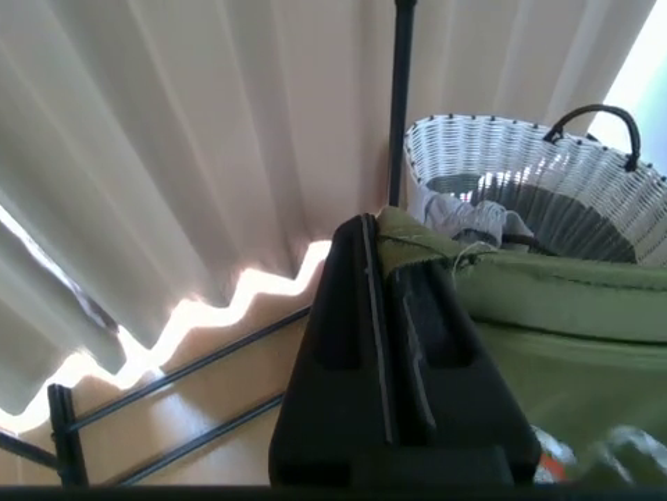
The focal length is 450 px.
Is point (524, 89) nearer than 50 cm to the camera or not? True or false?
False
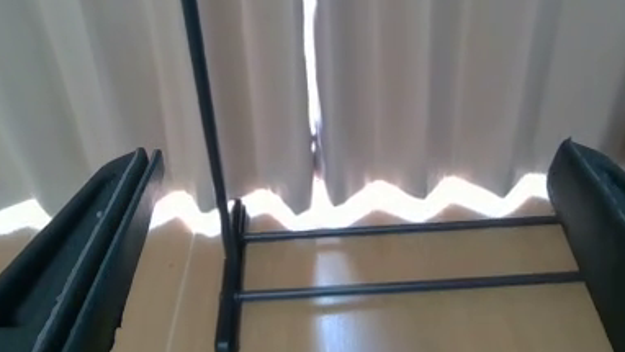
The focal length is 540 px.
Is point (455, 264) nearer than 200 cm to the camera or not? True or false?
True
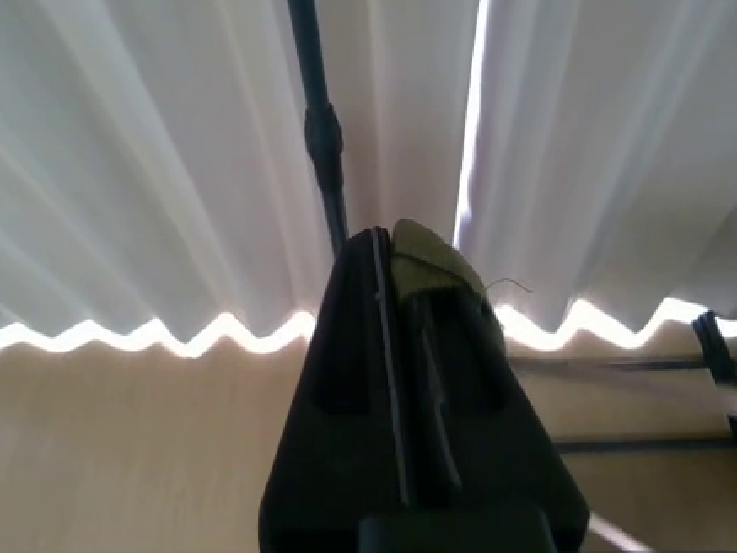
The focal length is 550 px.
Is point (235, 481) nearer than 60 cm to the camera or not? True or false?
False
